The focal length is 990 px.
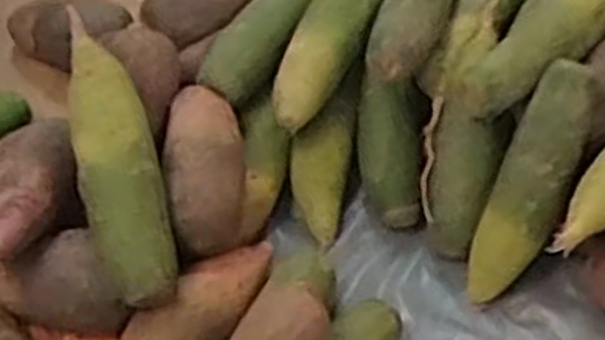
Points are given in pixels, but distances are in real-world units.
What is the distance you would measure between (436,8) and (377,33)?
0.254 ft

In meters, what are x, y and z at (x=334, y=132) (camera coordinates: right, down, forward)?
(0.028, -0.032, 0.864)

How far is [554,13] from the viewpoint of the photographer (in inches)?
32.02

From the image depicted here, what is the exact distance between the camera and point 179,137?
0.810 metres

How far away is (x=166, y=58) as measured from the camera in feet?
2.877

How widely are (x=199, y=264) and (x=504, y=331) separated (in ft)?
0.809

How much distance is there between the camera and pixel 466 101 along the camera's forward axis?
0.793m

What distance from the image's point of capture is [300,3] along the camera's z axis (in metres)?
0.936

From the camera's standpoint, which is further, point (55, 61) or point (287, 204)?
point (55, 61)

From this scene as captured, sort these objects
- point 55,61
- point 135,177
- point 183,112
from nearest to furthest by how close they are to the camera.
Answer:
point 135,177
point 183,112
point 55,61

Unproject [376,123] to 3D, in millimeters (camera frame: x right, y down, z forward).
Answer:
(64, -41, 864)

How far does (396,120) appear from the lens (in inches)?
33.75

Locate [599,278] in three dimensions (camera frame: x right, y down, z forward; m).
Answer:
(0.224, 0.082, 0.749)

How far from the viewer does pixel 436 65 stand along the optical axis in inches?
33.71

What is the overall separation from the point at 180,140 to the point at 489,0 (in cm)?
30.0

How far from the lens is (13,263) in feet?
2.553

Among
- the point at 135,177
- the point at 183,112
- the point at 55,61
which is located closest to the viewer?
the point at 135,177

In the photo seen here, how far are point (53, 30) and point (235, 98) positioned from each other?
0.210 m

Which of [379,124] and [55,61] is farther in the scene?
[55,61]

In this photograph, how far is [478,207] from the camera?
0.810 m

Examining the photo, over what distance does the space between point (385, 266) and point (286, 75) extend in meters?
0.182

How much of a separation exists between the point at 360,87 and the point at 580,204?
0.235m

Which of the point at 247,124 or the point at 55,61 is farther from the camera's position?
the point at 55,61
